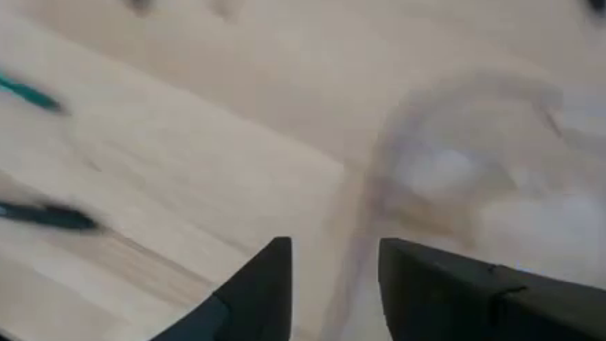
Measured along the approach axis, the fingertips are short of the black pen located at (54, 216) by 0.152 m.
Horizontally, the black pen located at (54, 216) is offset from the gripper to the left.
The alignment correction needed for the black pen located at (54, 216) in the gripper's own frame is 0.161 m left and 0.063 m down.
